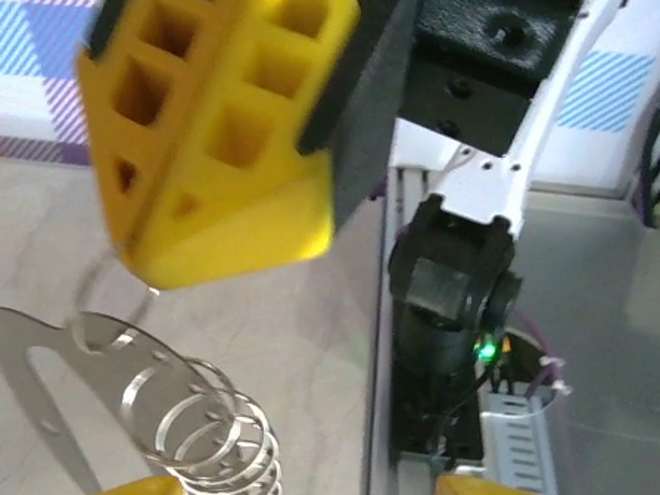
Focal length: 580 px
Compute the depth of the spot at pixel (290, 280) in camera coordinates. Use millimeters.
Around 562 millimeters.
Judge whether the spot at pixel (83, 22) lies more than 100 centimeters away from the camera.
no
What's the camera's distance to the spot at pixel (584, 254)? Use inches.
About 24.6 inches from the camera.
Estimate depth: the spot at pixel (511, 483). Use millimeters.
The spot at pixel (511, 483) sits about 407 millimeters away.
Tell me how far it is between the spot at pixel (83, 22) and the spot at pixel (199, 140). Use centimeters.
The distance is about 68.0 centimeters.
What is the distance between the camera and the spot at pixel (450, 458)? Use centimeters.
The spot at pixel (450, 458) sits about 40.9 centimeters away.
